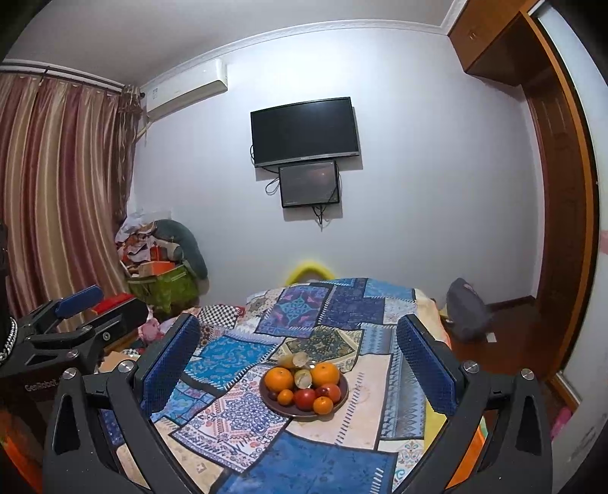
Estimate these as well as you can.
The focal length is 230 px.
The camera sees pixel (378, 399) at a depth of 0.394 metres.
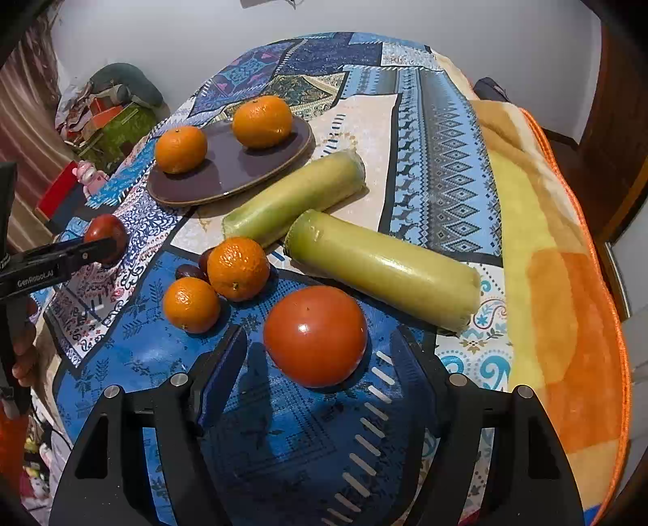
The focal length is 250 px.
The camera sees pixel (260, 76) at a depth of 0.409 metres.
